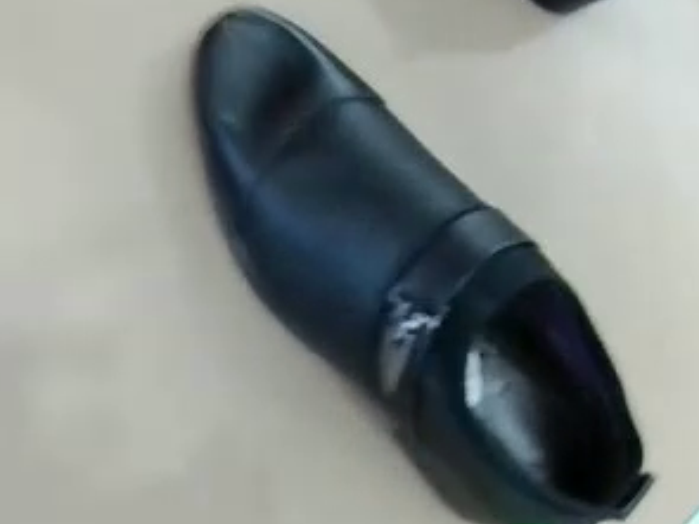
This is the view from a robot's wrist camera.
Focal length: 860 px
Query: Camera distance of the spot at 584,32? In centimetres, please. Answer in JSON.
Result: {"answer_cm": 49.3}
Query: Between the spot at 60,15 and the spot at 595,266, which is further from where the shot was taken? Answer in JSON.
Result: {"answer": "spot at 595,266"}
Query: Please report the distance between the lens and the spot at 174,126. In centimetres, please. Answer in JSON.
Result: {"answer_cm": 38.3}
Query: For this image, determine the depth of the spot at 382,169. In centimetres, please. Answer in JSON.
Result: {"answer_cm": 35.5}
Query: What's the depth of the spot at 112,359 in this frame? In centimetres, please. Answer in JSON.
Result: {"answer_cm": 35.3}
